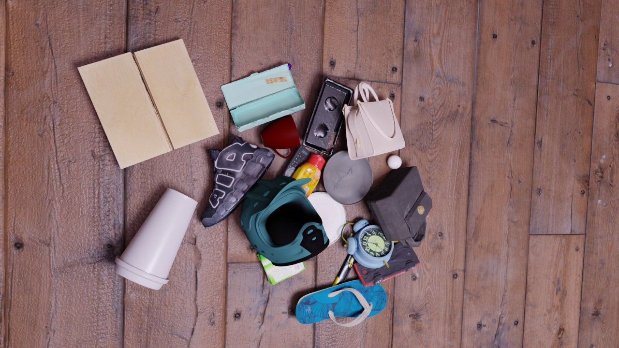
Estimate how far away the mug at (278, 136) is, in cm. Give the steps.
Opposite edges: (274, 120), (288, 158)
True span parallel to the image plane ≈ 10.6 cm
Span in pixels = √((288 − 274)² + (158 − 120)²) = 40 px
Focal length ≈ 440 px
Depth = focal length × true span / span in pixels = 440 × 10.6 / 40 = 116.6 cm
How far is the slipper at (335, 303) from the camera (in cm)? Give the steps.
Opposite edges: (295, 306), (386, 295)
True span parallel to the image plane ≈ 25.4 cm
Span in pixels = √((386 − 295)² + (306 − 295)²) = 92 px
Depth = focal length × true span / span in pixels = 440 × 25.4 / 92 = 121.5 cm
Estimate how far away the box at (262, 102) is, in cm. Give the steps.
Opposite edges: (227, 107), (294, 84)
True span parallel to the image plane ≈ 18.4 cm
Span in pixels = √((294 − 227)² + (107 − 84)²) = 71 px
Depth = focal length × true span / span in pixels = 440 × 18.4 / 71 = 114.0 cm
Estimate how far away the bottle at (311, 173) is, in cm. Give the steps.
Opposite edges: (320, 155), (306, 196)
True span parallel to the image plane ≈ 11.8 cm
Span in pixels = √((320 − 306)² + (196 − 155)²) = 43 px
Depth = focal length × true span / span in pixels = 440 × 11.8 / 43 = 120.7 cm
